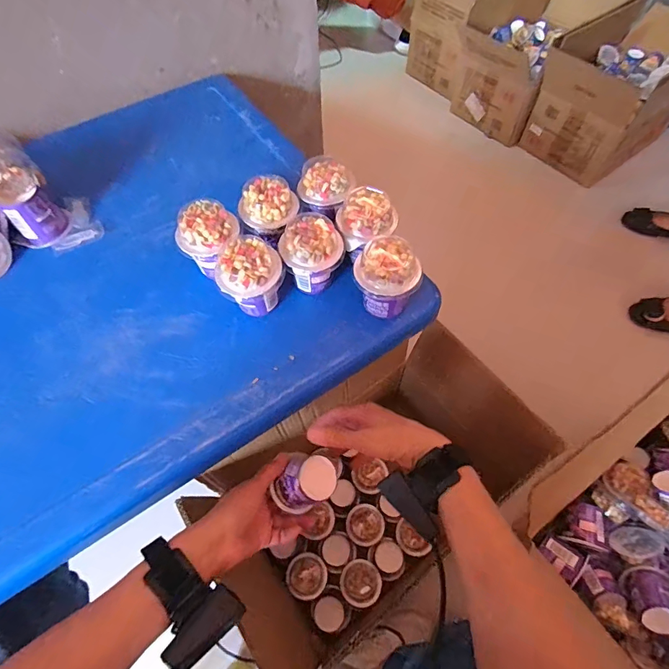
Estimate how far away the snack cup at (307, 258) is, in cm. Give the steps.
Opposite edges: (295, 218), (330, 282)
Physical size ≈ 8.1 cm
Size in pixels = √((330 − 295)² + (282 − 218)²) = 73 px
Focal length ≈ 410 px
Distance from the camera = focal length × physical size ÷ size in pixels = 410 × 8.1 ÷ 73 = 45.5 cm
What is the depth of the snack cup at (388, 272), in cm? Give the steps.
Opposite edges: (389, 235), (388, 319)
Physical size ≈ 8.9 cm
Size in pixels = √((389 − 388)² + (319 − 235)²) = 84 px
Distance from the camera = focal length × physical size ÷ size in pixels = 410 × 8.9 ÷ 84 = 43.4 cm
